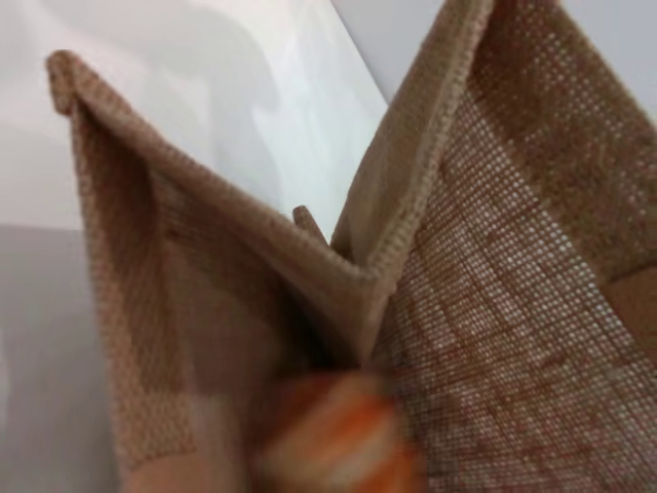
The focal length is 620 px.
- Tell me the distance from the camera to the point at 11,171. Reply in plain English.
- The z-distance from the camera to the point at 11,171 is 0.184 metres.
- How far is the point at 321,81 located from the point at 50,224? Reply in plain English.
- The point at 321,81 and the point at 50,224 are 0.294 metres apart.
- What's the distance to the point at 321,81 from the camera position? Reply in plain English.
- The point at 321,81 is at a depth of 0.450 metres.
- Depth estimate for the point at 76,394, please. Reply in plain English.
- The point at 76,394 lies at roughly 0.176 metres from the camera.
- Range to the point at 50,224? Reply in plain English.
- From the viewpoint of this photo, the point at 50,224 is 0.189 metres away.
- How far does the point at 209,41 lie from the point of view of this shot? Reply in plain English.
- Measured from the camera, the point at 209,41 is 0.320 metres away.
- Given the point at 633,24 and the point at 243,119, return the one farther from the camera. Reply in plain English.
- Ranking the point at 633,24 and the point at 243,119 by depth, the farther comes out as the point at 633,24.
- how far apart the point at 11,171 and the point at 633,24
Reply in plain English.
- Between the point at 11,171 and the point at 633,24, the distance is 0.505 metres.
